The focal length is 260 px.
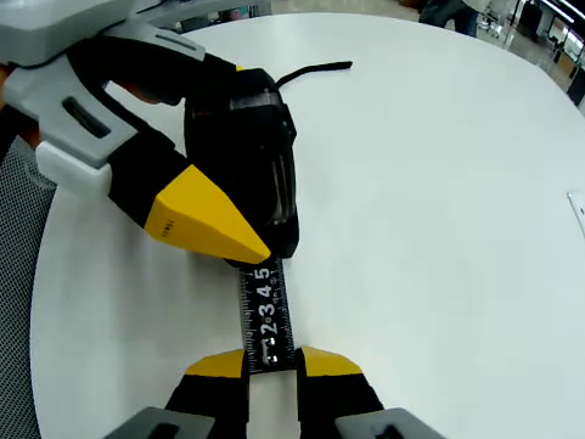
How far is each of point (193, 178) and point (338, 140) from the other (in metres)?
0.14

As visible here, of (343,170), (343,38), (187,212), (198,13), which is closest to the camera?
(187,212)

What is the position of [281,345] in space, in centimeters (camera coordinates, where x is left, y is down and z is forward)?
(0.4, 5.8, 10.8)

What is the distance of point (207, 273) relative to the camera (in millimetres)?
145

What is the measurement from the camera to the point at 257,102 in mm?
94

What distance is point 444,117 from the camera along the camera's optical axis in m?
0.21

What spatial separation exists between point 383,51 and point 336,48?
67 millimetres

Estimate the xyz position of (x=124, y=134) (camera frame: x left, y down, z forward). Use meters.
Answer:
(0.058, -0.031, 0.073)

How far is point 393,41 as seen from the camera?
0.994ft

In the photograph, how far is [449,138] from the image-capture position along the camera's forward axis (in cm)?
19.8

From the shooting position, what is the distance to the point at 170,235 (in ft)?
0.28

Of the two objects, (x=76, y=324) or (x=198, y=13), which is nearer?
(x=76, y=324)

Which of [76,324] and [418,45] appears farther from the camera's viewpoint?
[418,45]

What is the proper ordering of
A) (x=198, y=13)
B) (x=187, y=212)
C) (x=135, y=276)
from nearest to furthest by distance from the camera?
(x=187, y=212)
(x=135, y=276)
(x=198, y=13)

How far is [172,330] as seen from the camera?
12.7 cm

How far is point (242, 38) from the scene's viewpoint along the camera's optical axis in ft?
1.00

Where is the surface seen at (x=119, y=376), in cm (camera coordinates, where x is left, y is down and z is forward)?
(10.6, 9.8, 11.0)

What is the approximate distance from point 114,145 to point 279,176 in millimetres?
63

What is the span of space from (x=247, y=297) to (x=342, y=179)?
0.10 metres

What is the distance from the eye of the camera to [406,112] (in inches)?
8.33

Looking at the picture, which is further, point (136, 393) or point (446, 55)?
point (446, 55)

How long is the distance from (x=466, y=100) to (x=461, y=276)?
0.746ft

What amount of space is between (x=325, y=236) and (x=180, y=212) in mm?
96
